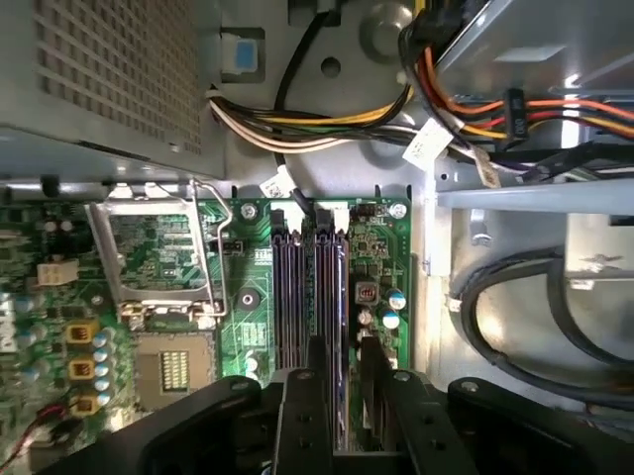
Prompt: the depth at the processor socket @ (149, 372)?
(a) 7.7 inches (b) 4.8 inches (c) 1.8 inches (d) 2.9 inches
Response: (a)

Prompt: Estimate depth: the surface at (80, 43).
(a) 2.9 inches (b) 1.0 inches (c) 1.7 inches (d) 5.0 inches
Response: (a)

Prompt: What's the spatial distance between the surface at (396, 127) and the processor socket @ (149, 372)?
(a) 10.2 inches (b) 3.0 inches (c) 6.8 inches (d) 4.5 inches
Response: (c)

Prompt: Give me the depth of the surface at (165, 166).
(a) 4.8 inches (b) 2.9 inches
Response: (a)

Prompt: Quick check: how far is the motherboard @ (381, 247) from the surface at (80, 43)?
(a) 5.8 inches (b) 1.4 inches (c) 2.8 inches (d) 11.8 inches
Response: (a)

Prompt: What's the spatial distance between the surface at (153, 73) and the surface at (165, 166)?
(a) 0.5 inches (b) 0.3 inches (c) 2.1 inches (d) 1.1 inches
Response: (d)

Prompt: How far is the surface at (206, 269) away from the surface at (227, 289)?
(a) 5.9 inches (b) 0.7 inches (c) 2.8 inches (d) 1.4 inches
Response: (b)

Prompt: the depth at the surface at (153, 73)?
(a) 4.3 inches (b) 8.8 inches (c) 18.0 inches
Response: (a)

